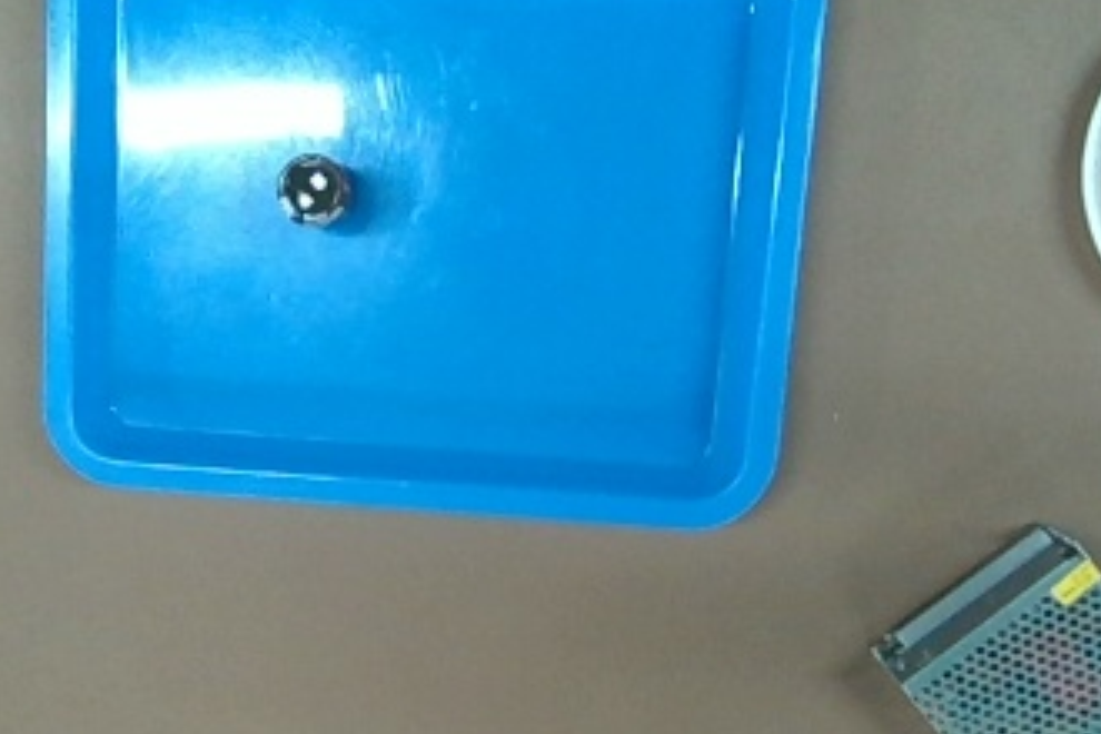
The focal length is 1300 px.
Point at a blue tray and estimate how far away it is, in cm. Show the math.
Location: (535, 325)
Edges: (48, 188), (797, 223)
Apparent span = √((797 − 48)² + (223 − 188)²) = 750 px
Actual span ≈ 33.0 cm
Distance = focal length × actual span / apparent span = 1300 × 33.0 / 750 = 57.2 cm
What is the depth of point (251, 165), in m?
0.594
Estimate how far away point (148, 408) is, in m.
0.616
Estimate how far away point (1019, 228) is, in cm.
57.8
